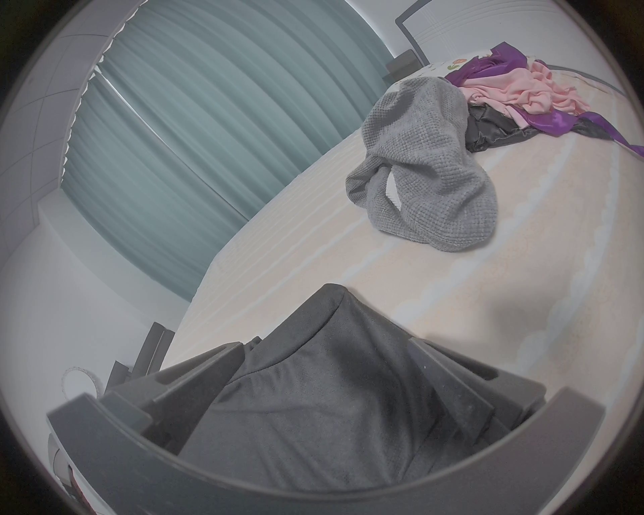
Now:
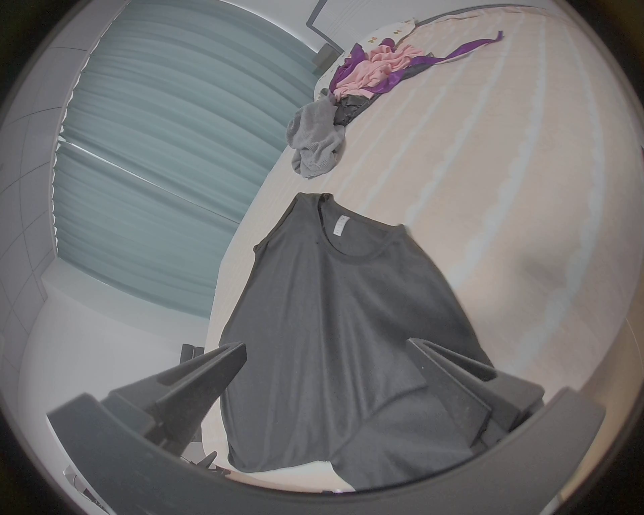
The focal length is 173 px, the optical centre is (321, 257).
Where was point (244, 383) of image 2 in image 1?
out of view
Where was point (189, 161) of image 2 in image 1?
[215, 132]
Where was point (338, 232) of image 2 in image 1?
out of view
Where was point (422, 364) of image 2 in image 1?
on the gripper
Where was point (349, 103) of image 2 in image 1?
[487, 117]
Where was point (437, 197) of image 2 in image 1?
out of view
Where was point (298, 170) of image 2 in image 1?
[357, 198]
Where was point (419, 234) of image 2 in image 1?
out of view
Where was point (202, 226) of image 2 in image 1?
[208, 208]
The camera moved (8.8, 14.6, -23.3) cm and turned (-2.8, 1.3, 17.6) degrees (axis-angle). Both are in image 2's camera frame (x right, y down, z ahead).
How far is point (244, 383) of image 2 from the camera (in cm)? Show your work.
Match in image 1: out of view, so can't triangulate
Depth by eye ~ 30.9 cm
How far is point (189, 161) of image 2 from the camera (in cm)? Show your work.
Match in image 1: (215, 132)
Lens distortion: too large to triangulate
Depth by eye ~ 114.0 cm
